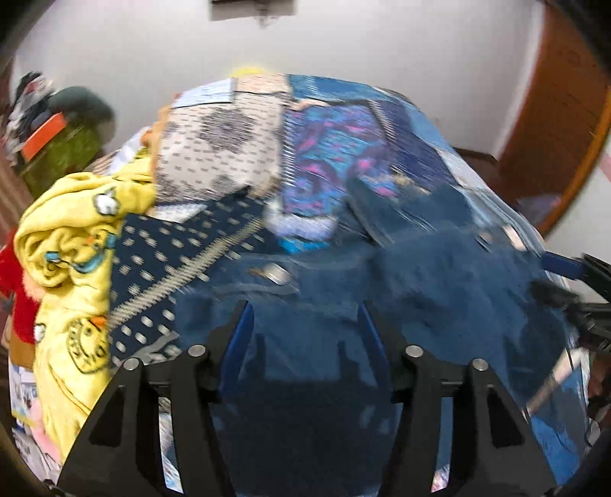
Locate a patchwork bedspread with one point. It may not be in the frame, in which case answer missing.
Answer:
x=332, y=145
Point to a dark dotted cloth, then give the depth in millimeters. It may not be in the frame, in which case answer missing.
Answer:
x=172, y=252, 238 millimetres
